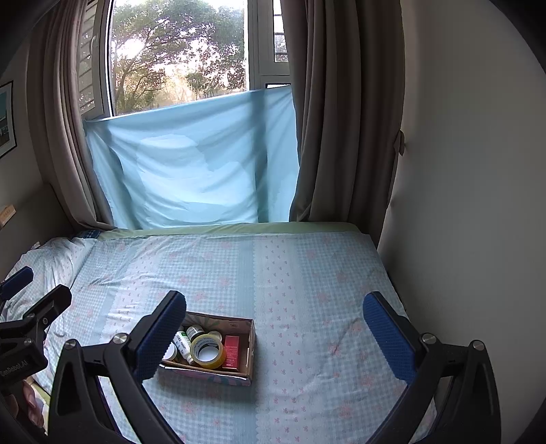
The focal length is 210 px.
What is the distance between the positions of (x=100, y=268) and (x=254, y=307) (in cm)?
83.2

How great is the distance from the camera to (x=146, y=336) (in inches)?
2.79

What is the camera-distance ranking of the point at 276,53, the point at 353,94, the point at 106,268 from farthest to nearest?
the point at 106,268 > the point at 276,53 > the point at 353,94

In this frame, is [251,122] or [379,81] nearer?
[379,81]

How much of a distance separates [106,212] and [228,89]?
1.11 metres

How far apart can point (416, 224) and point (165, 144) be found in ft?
4.26

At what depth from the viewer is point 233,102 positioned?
0.87m

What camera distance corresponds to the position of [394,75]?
58.1cm

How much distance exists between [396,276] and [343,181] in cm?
53.7

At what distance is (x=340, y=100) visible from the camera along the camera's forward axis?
0.68 metres

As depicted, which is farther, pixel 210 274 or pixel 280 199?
pixel 280 199

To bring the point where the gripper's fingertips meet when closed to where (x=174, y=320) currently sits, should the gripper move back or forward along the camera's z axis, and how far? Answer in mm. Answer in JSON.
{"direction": "back", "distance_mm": 32}

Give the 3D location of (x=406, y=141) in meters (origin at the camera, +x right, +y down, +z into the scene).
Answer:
(0.594, -0.411, 0.733)

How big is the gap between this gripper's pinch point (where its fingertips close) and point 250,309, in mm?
592

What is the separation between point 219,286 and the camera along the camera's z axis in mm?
749

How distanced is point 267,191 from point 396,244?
76.2cm

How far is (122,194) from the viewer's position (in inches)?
44.66

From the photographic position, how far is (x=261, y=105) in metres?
0.89

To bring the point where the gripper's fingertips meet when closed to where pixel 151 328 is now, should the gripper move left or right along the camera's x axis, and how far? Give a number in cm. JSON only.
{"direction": "left", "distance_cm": 5.6}

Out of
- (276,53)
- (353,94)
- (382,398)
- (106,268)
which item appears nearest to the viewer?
(382,398)

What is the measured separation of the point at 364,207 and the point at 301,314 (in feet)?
2.21

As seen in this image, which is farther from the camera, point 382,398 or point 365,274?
point 365,274

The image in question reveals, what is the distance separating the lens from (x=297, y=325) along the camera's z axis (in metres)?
0.62

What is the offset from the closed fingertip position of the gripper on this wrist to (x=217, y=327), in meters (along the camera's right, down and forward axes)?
(-0.174, 0.253, 0.455)

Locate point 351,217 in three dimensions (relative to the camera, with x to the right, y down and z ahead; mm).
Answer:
(424, -86, 1080)

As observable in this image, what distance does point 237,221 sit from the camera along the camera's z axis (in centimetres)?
132.2

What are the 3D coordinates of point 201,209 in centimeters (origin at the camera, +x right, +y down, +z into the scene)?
(-45.7, -15.0, 127.0)
